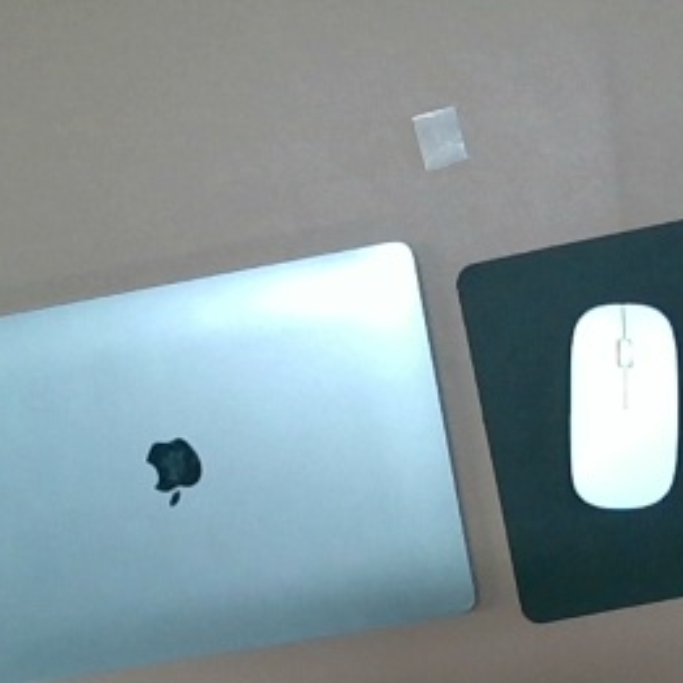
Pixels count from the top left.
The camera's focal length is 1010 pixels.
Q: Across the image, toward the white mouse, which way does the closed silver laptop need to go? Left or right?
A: Right
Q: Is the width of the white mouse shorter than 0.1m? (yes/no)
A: Yes
